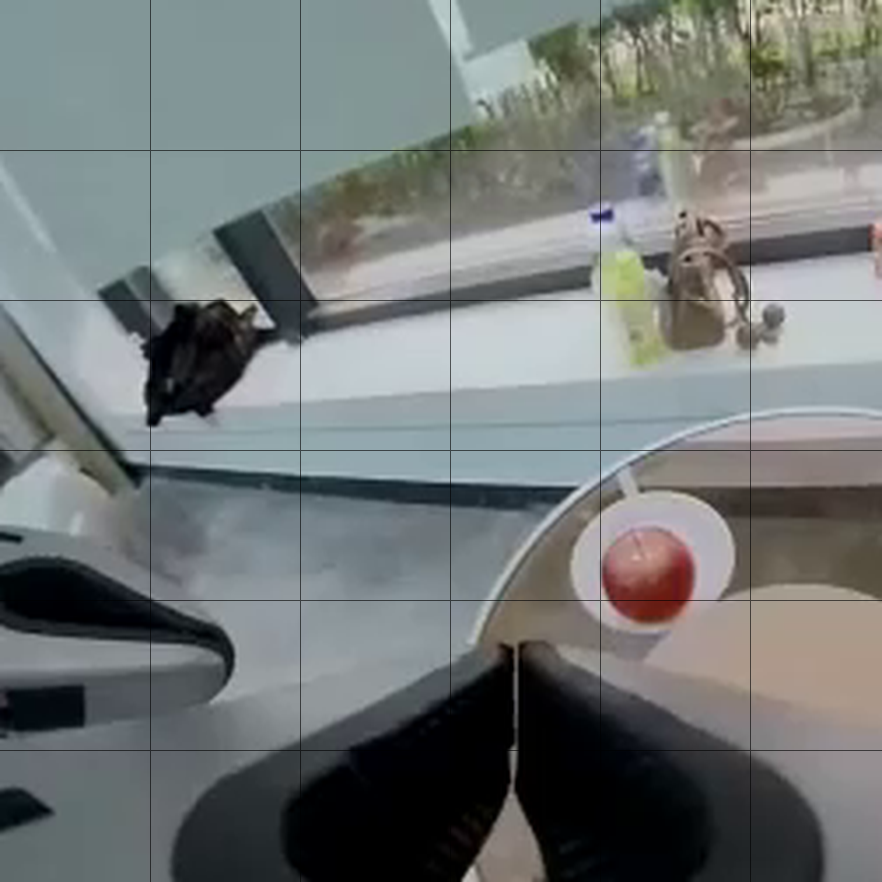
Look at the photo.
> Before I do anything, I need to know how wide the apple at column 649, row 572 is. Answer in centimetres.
7.7
